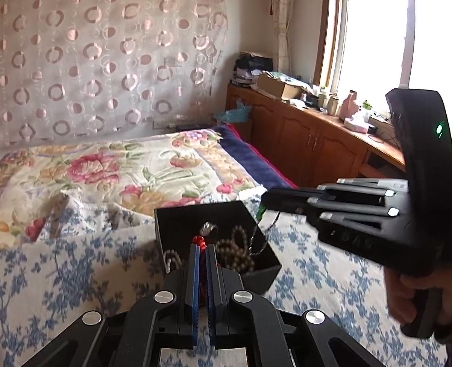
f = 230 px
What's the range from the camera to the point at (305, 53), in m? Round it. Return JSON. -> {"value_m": 1.77}
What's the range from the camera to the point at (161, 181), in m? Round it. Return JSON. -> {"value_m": 0.95}
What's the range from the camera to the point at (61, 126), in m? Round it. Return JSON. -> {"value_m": 1.54}
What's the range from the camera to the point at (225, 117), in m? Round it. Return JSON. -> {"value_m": 1.83}
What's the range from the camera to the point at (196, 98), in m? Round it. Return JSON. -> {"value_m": 2.06}
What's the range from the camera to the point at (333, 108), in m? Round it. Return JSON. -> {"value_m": 1.56}
